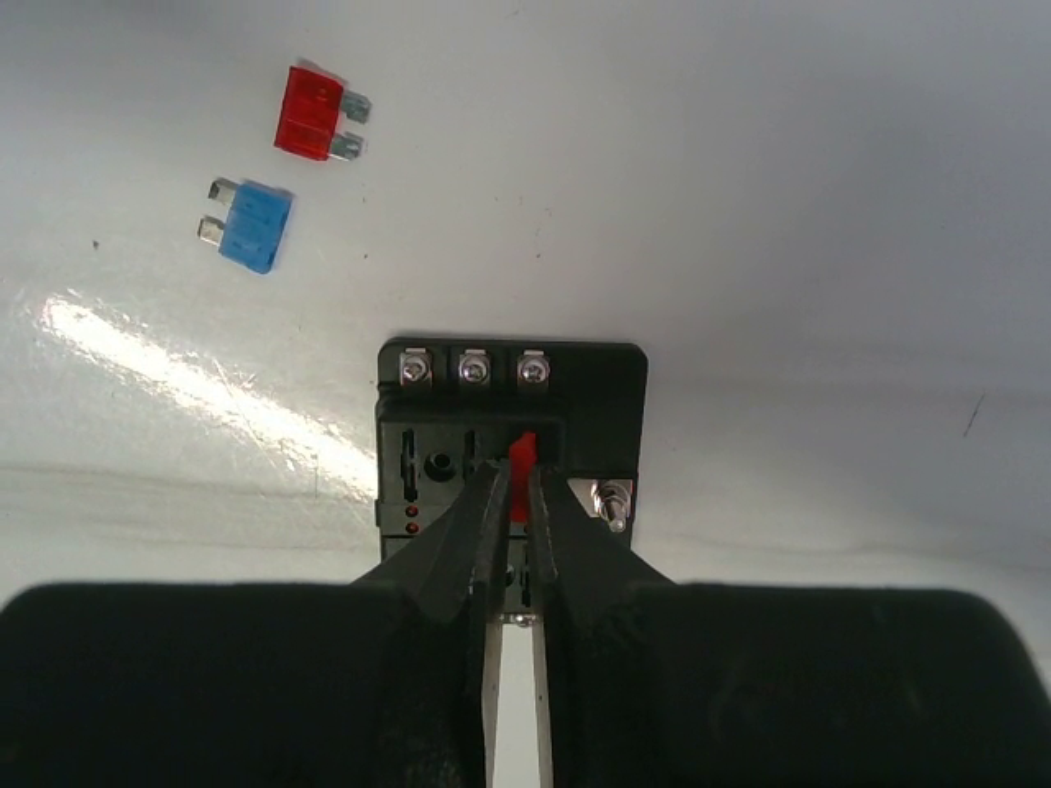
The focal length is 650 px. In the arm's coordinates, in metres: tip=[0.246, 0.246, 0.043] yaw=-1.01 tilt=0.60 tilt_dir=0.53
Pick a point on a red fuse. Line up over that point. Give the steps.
Red fuse: at (316, 102)
Where the gripper would land: (506, 451)
Error right in the picture: about -0.044 m
Error up in the picture: about 0.083 m
Picture right, in the arm's axes = (cos(yaw), sin(yaw)) = (cos(-1.01), sin(-1.01)) = (0.532, -0.847)
Picture up, in the arm's axes = (-sin(yaw), cos(yaw)) = (0.847, 0.532)
Move = error right * picture right + error up * picture up = -0.044 * (0.532, -0.847) + 0.083 * (0.847, 0.532) = (0.047, 0.081) m
Target = tip + move = (0.246, 0.246) + (0.047, 0.081) = (0.293, 0.327) m
Length of the move = sqrt(0.047^2 + 0.081^2) = 0.094 m
Lined up before moving (within 0.02 m)? 0.094 >= 0.02, so no
